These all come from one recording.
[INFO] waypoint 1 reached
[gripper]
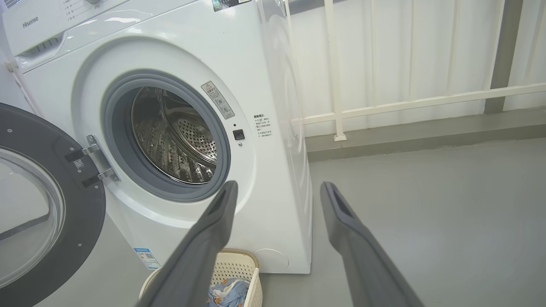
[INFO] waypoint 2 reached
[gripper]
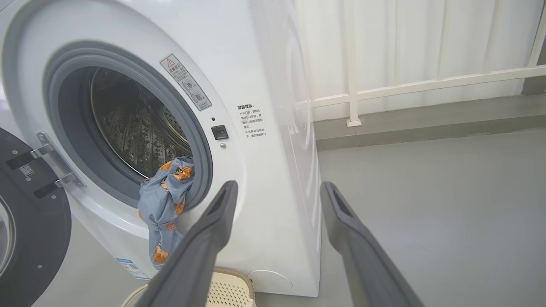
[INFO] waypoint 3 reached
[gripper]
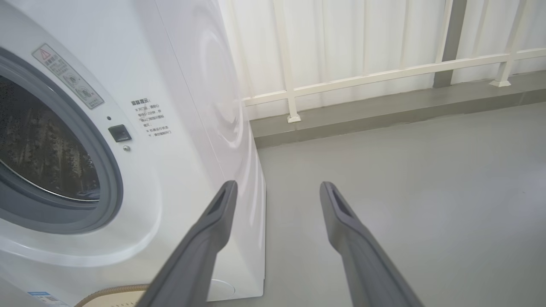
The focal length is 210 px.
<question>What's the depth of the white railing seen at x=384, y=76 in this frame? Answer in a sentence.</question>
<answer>The depth of the white railing seen at x=384, y=76 is 111.0 centimeters.</answer>
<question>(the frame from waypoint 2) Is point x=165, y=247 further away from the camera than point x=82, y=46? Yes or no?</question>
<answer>yes</answer>
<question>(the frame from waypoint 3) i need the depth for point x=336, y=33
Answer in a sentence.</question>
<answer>In camera coordinates, point x=336, y=33 has a depth of 103.3 centimeters.</answer>
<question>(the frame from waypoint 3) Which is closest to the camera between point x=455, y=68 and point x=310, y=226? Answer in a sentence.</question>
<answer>Of point x=310, y=226 and point x=455, y=68, the one nearer the lens is point x=310, y=226.</answer>
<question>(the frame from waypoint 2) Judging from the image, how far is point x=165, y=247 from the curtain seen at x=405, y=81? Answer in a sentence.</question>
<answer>Going straight from point x=165, y=247 to the curtain seen at x=405, y=81 covers 126.2 centimeters.</answer>
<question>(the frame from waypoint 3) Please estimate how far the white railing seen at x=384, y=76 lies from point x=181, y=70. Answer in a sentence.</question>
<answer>The distance from the white railing seen at x=384, y=76 to point x=181, y=70 is 116.8 centimeters.</answer>
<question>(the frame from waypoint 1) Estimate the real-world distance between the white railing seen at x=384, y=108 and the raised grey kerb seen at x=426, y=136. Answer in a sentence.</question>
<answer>The distance from the white railing seen at x=384, y=108 to the raised grey kerb seen at x=426, y=136 is 27.3 centimeters.</answer>
